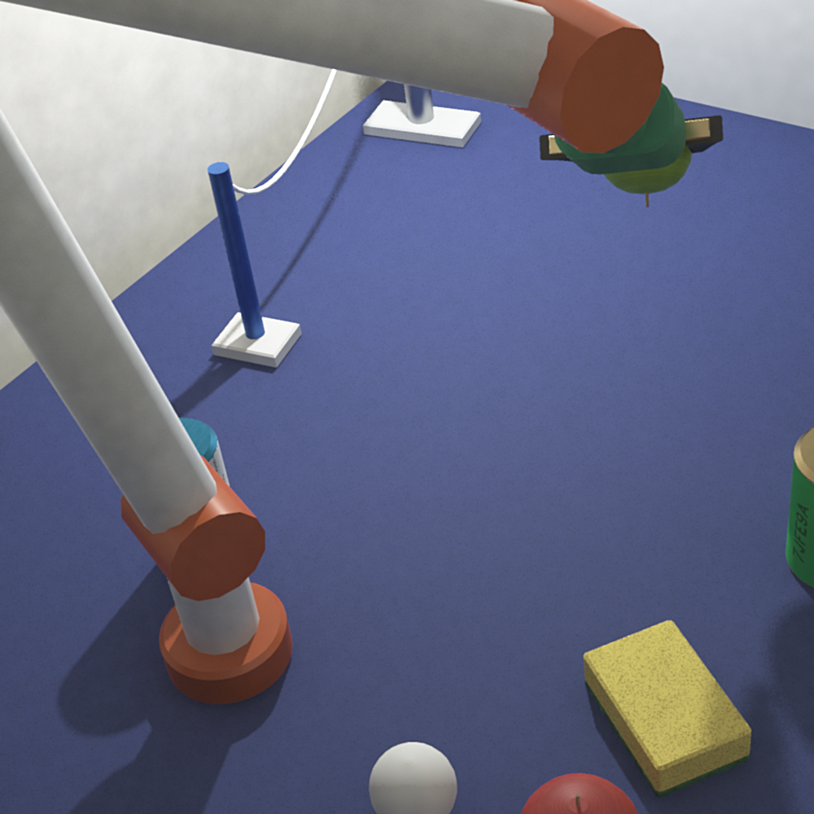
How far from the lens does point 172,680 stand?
3.550 feet

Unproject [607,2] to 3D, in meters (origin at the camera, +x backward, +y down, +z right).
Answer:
(-1.604, -0.434, 0.215)

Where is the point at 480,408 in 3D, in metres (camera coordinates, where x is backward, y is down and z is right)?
(-1.278, 0.001, 0.063)

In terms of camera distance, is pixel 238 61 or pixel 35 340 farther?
pixel 238 61

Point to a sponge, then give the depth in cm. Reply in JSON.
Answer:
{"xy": [667, 708], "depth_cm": 98.3}

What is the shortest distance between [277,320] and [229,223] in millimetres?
131

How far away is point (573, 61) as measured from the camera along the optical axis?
77.3 centimetres

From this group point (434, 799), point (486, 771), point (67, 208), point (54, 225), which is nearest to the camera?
point (54, 225)

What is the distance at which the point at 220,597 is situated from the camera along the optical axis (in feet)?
3.355

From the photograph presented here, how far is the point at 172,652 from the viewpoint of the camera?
1.064 metres

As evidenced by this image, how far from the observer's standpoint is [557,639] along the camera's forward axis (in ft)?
3.540

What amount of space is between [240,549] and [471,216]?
607 millimetres

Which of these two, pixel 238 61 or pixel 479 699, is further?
pixel 238 61

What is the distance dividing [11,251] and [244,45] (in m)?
0.169

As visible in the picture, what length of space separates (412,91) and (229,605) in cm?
74.1

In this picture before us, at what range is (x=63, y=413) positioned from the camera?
52.55 inches

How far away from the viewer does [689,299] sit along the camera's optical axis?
135.9 cm

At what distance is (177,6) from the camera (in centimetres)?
71.9
